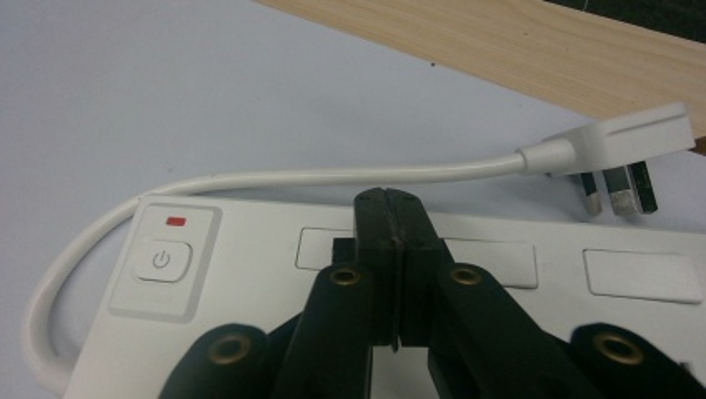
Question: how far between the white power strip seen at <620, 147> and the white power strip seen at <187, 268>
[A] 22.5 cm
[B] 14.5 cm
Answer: B

